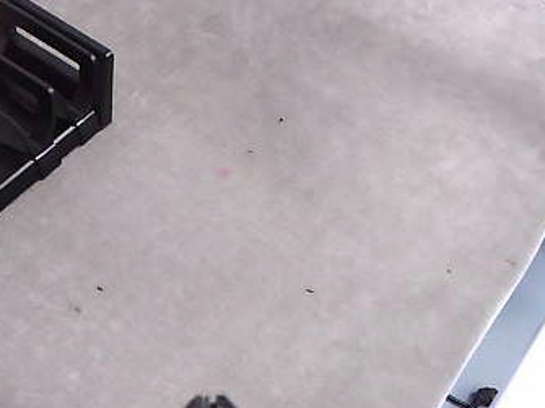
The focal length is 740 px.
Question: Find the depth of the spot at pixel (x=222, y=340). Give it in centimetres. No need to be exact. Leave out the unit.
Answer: 54

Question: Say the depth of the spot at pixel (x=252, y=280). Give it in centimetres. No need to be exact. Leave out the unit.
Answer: 58

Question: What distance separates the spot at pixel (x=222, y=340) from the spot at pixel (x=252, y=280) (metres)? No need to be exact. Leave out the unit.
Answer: 0.06

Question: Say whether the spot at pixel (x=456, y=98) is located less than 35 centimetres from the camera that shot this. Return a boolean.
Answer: False

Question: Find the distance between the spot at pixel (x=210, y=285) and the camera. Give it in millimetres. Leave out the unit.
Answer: 571

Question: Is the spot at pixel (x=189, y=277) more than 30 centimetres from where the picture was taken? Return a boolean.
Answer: True

